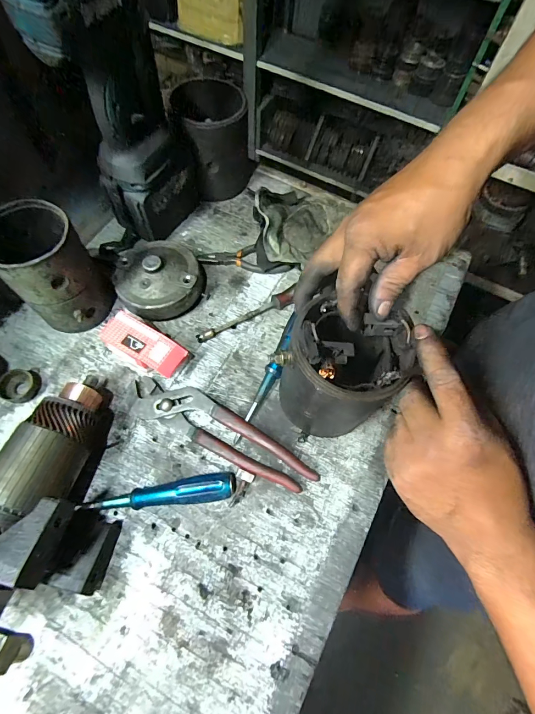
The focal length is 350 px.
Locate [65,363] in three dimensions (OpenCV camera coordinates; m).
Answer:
(-0.253, 0.009, 0.444)

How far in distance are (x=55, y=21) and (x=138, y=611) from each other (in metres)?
0.51

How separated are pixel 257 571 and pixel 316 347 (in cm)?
24.2

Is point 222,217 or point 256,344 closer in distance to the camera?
point 256,344

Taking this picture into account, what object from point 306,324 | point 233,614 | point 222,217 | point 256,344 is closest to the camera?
point 306,324

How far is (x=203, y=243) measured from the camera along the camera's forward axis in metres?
0.53

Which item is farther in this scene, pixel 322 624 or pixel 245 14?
pixel 245 14

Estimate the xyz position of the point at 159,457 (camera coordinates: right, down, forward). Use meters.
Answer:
(-0.123, 0.114, 0.404)

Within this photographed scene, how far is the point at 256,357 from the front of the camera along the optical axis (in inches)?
18.09

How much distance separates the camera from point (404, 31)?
1047 millimetres

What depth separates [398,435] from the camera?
0.965 feet

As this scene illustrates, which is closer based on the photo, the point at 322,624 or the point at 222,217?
the point at 322,624

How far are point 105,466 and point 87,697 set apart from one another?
20.0cm

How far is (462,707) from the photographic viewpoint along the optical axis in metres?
1.02

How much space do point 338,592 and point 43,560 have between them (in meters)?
0.28

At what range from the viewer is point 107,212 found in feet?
1.73

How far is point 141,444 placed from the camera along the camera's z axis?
0.41 m

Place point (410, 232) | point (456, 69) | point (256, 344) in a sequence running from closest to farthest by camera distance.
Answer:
point (410, 232) → point (256, 344) → point (456, 69)

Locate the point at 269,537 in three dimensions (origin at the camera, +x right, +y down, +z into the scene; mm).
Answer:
(2, 192, 376)

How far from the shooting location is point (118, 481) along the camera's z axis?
0.39m

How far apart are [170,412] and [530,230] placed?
1.21 metres

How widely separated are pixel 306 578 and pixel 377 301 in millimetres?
286

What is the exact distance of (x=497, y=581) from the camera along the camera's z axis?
0.833ft
